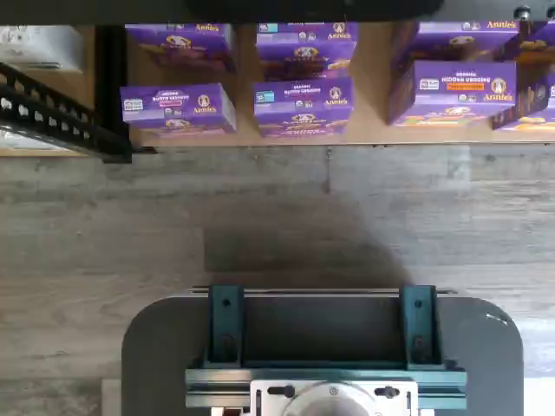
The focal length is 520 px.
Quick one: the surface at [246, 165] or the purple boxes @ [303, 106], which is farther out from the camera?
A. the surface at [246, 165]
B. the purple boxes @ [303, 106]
A
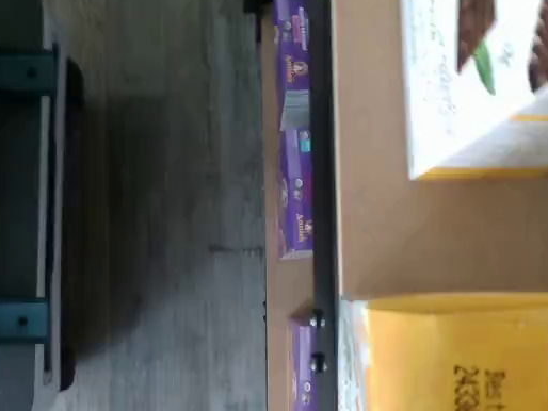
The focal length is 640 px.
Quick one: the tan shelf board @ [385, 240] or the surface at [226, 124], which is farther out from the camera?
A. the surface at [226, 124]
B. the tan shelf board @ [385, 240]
A
